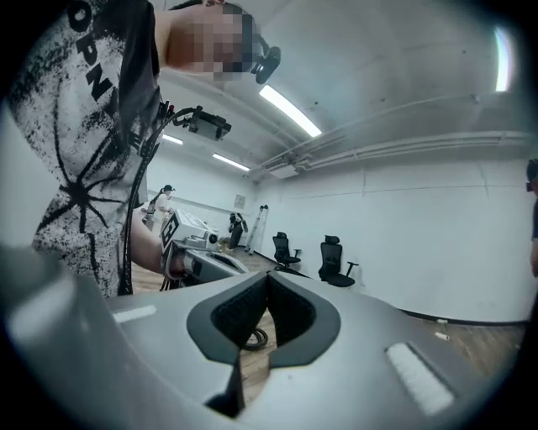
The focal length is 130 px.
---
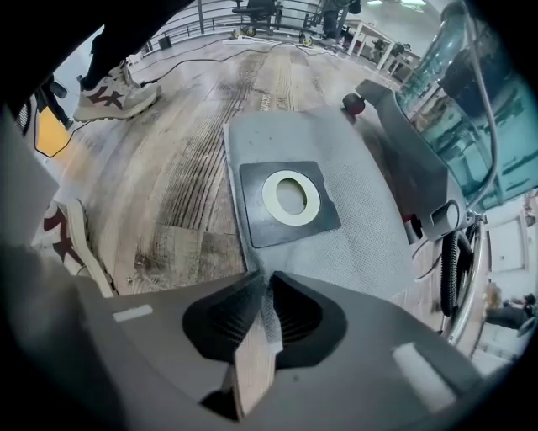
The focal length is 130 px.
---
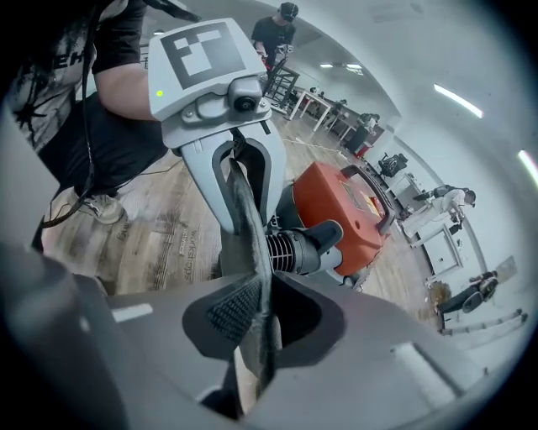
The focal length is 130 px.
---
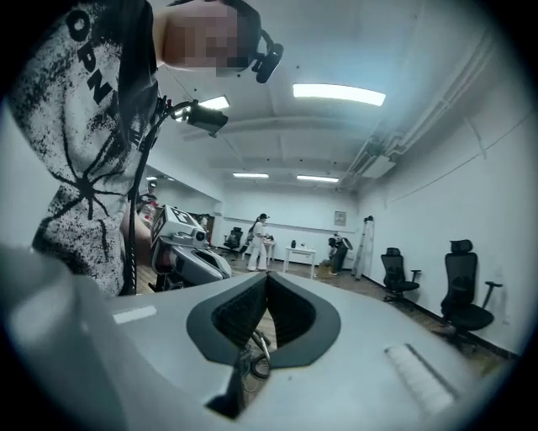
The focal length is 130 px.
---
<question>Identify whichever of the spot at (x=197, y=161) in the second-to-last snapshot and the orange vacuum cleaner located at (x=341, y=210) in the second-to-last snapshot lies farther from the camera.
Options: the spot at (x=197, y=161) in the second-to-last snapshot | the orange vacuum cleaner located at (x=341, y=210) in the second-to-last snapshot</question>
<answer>the orange vacuum cleaner located at (x=341, y=210) in the second-to-last snapshot</answer>
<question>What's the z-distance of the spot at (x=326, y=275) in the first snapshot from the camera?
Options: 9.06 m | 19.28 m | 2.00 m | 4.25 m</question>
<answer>2.00 m</answer>
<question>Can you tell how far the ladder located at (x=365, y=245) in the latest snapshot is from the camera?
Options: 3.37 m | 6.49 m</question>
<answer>3.37 m</answer>
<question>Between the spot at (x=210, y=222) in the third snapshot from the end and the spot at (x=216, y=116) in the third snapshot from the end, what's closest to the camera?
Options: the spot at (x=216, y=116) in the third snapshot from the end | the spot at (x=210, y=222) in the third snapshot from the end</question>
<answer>the spot at (x=210, y=222) in the third snapshot from the end</answer>
